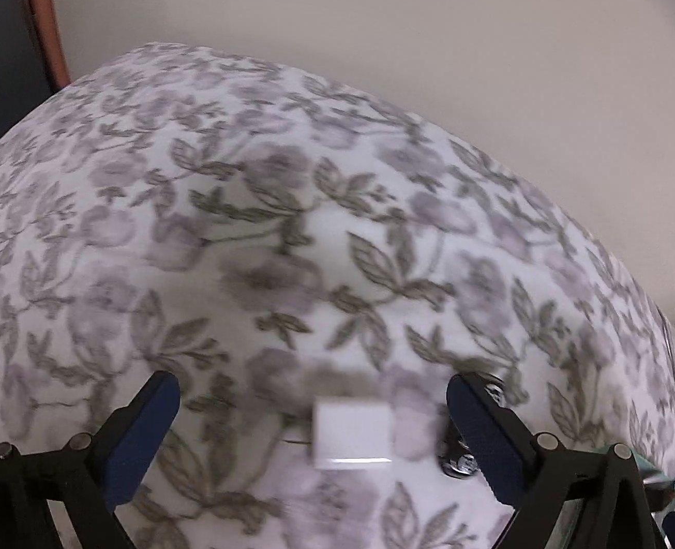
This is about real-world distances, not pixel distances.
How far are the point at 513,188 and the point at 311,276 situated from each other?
0.264 meters

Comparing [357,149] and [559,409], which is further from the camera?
[357,149]

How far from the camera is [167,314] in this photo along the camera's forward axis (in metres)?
0.195

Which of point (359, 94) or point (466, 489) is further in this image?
point (359, 94)

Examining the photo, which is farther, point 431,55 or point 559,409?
point 431,55

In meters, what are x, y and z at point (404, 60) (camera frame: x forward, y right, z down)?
(0.325, 0.089, -0.264)

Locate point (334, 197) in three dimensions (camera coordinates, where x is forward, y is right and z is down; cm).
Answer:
(26.8, -0.2, -6.6)

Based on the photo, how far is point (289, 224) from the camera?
0.247 metres

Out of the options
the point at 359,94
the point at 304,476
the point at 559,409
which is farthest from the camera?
the point at 359,94

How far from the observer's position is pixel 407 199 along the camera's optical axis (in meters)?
0.281

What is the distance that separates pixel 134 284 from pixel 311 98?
0.965 feet

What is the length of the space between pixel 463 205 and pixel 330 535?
11.56 inches

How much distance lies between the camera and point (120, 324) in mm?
184

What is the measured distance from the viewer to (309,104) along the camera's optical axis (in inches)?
13.41

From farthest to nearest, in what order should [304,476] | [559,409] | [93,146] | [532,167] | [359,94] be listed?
[359,94]
[532,167]
[93,146]
[559,409]
[304,476]

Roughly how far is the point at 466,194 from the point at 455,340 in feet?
0.514

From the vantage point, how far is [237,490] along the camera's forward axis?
14.9 cm

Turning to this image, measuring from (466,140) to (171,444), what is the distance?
1.406 ft

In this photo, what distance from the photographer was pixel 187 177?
0.849 feet

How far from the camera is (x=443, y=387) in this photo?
201 millimetres

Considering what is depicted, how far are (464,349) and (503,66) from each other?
1.018ft

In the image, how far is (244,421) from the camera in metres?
0.171

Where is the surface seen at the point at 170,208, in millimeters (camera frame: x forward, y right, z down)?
(239, -140, -57)
